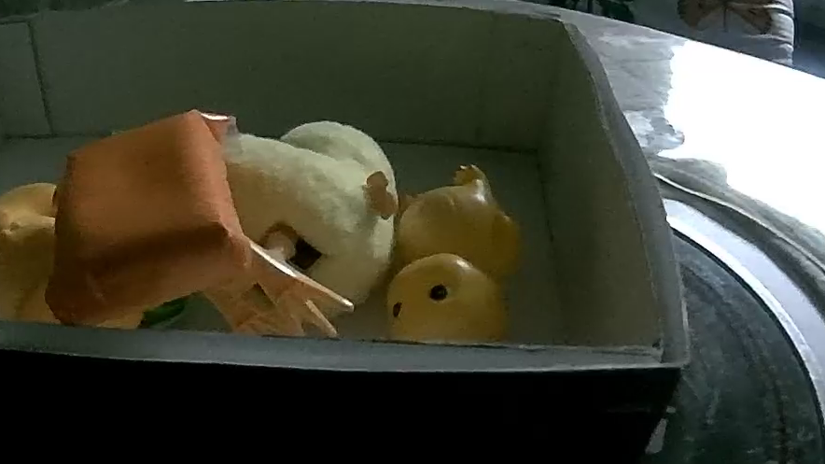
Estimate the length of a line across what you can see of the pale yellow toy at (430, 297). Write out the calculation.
Real size ≈ 3.3 cm
Edge pixels: (387, 297), (502, 297)
Size in pixels = 502 - 387 = 115 px
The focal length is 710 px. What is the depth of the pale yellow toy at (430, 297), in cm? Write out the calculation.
Depth = focal length · real size / size in pixels = 710 · 3.3 / 115 = 20.4 cm
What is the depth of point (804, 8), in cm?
133.3
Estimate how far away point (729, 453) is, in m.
0.201
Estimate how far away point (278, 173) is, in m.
0.195
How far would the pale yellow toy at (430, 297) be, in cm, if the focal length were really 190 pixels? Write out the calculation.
Depth = focal length · real size / size in pixels = 190 · 3.3 / 115 = 5.5 cm
